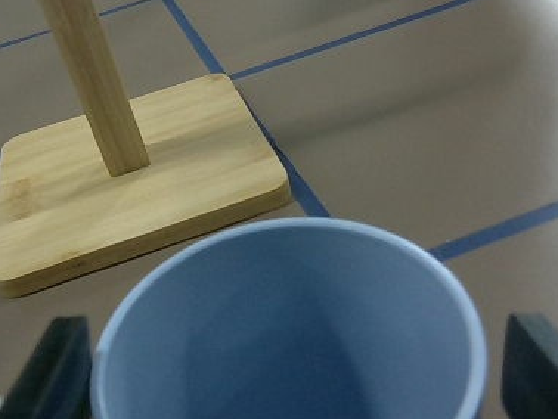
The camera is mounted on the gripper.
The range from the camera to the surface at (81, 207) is 0.37 m.
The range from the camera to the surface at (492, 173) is 0.34 m.
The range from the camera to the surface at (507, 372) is 0.15 m.
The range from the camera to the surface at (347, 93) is 0.44 m.
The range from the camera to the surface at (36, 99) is 0.53 m.
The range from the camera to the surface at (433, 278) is 0.15 m.
